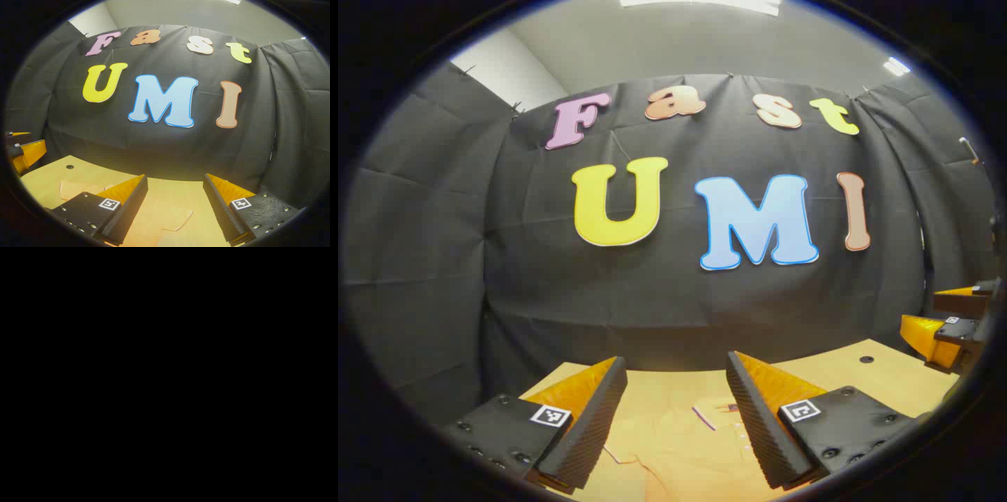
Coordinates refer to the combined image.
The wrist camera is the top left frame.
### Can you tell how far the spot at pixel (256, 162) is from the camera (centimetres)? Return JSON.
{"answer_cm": 54.9}

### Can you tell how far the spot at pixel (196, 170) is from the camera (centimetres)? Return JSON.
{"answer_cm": 59.4}

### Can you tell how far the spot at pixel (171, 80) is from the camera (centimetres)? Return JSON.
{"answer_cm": 60.0}

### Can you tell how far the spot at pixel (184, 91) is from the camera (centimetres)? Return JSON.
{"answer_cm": 59.0}

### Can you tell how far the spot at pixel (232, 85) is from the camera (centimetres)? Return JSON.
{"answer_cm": 57.1}

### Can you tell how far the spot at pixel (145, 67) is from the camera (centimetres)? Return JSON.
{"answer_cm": 61.1}

